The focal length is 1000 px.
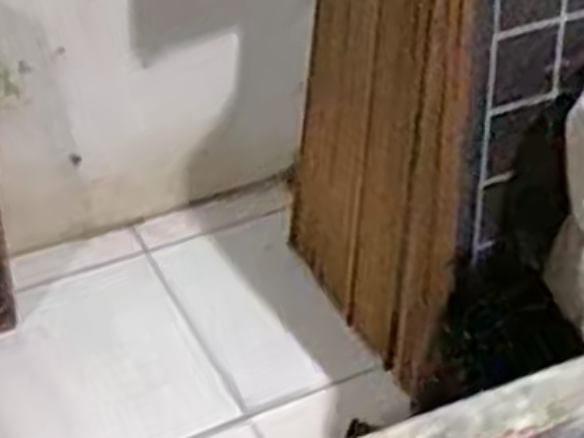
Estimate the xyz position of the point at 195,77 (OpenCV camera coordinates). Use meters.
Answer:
(-0.159, -0.233, 1.635)

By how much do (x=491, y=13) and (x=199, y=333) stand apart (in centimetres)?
89.6

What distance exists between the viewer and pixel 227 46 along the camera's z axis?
1.618 meters

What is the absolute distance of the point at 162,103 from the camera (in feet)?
5.297

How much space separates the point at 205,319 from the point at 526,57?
84.6 cm

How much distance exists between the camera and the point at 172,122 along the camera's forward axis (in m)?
1.662

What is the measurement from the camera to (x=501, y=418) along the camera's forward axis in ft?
2.229

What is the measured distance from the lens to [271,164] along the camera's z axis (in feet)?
6.414

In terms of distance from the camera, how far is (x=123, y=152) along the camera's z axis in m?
1.655

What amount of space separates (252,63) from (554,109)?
0.614 m

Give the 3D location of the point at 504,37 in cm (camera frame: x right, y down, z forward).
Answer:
(23.7, -20.9, 118.4)

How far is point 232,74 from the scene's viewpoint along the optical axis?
1.664 meters

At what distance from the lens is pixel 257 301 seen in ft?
6.081

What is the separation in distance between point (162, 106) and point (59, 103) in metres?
0.177

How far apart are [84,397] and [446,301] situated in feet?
2.368

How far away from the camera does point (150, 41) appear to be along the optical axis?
62.01 inches

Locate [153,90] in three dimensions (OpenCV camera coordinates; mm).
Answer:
(-224, -207, 1591)

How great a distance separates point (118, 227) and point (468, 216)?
706 millimetres
